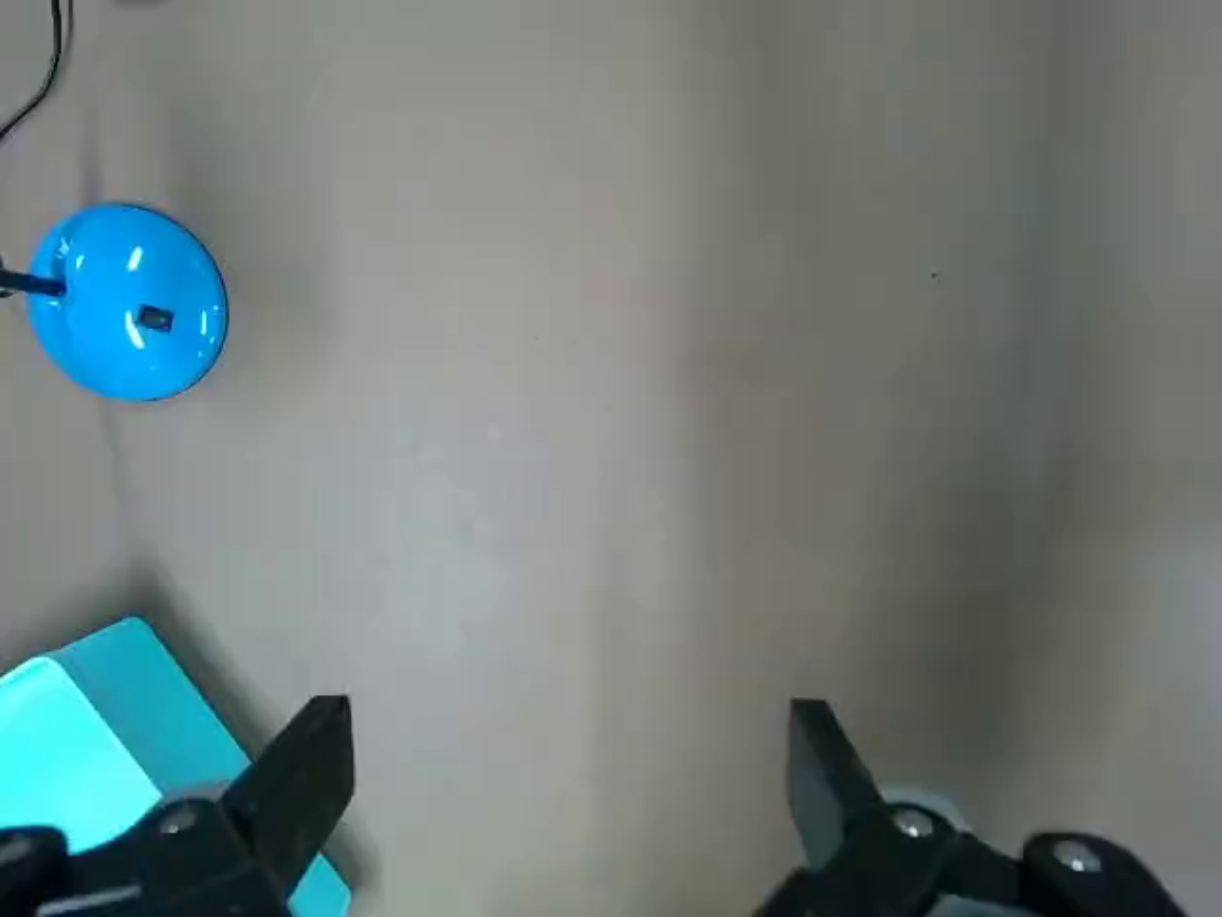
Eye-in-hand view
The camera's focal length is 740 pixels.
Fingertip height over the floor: 421 mm
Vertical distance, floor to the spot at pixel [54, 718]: 68 mm
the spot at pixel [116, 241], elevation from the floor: 22 mm
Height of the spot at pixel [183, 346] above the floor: 20 mm
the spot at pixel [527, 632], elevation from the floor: 0 mm
